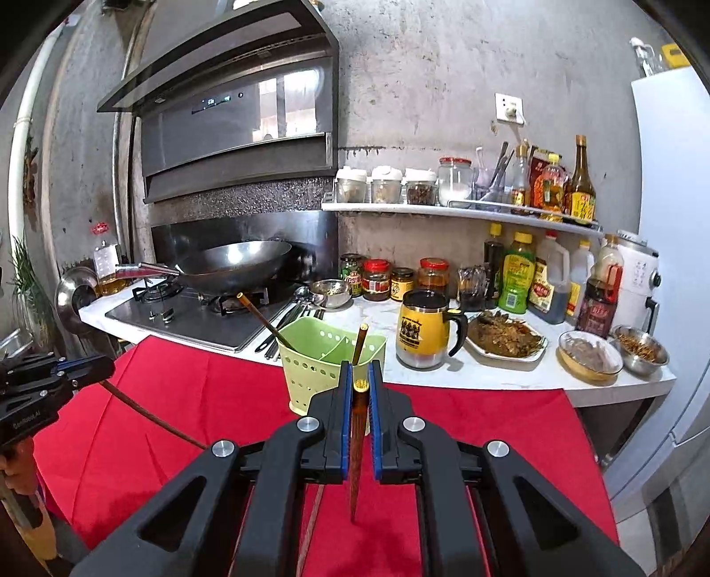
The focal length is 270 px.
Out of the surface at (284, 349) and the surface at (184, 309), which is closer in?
The surface at (284, 349)
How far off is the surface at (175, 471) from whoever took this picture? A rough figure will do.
0.27 m
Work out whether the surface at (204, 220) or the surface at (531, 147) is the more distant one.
The surface at (204, 220)
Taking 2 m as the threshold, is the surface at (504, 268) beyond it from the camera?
No
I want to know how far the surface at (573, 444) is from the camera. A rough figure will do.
0.28 m
